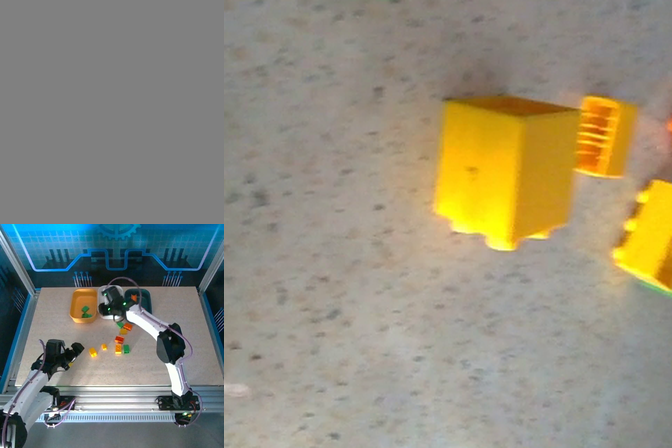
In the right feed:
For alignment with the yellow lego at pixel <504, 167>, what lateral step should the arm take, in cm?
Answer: Roughly 2.7 centimetres to the right for the yellow lego at pixel <504, 167>.
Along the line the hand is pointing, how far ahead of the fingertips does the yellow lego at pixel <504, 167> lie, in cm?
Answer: Estimated 7.1 centimetres.
